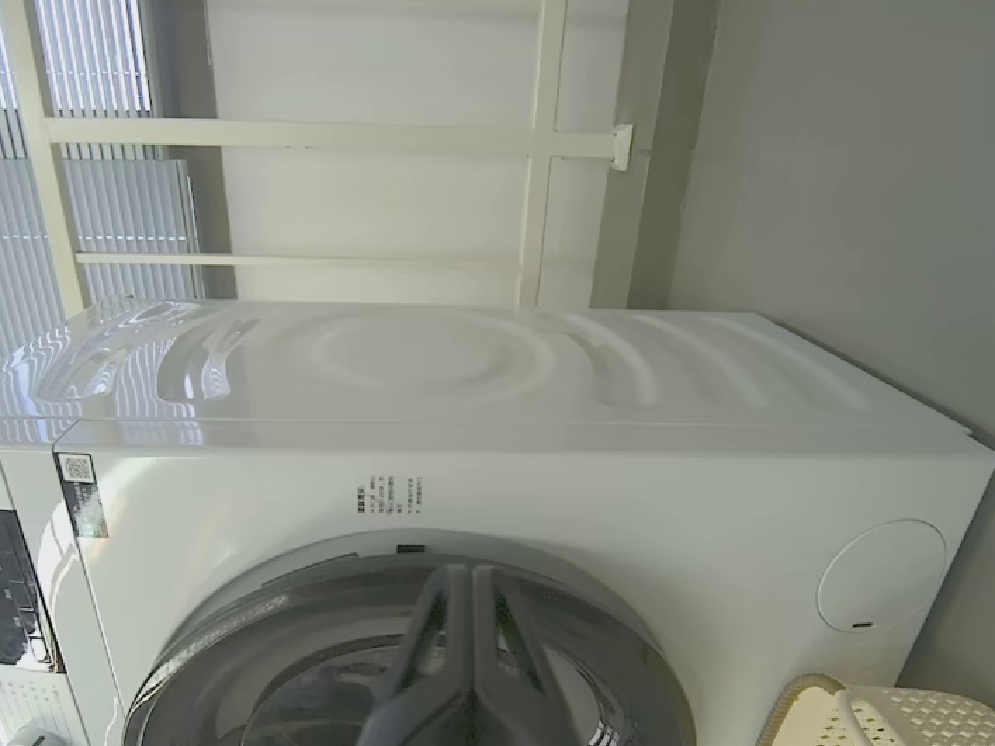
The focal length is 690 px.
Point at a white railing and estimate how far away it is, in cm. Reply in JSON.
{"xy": [536, 142], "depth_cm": 106.2}
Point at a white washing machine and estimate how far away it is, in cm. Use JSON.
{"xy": [198, 491], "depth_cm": 46.7}
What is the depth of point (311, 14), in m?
1.053
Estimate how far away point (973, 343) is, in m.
0.540
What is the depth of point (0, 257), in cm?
125.4
